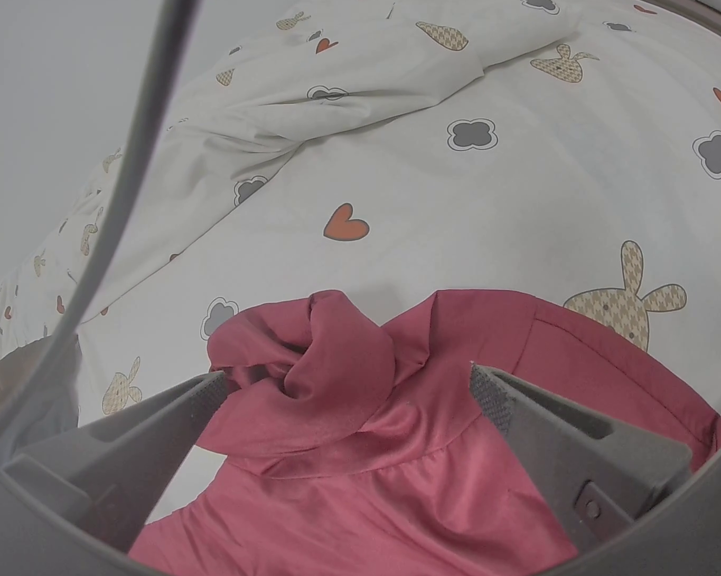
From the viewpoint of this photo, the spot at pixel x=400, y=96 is 223 mm away.
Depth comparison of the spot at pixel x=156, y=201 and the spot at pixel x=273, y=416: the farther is the spot at pixel x=156, y=201.
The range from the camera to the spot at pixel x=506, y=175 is 181 mm.
